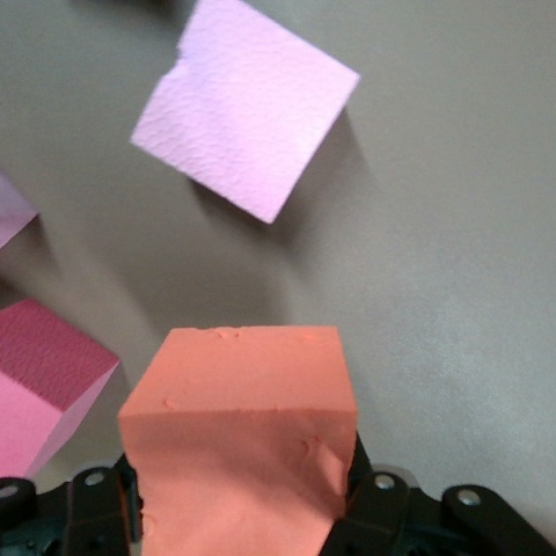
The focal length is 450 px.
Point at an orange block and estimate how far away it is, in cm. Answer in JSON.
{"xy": [239, 416], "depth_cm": 10.9}
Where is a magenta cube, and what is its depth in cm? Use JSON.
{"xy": [11, 382], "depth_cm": 19.0}
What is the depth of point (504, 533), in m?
0.09
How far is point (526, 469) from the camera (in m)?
0.25
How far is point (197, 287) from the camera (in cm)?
23.6
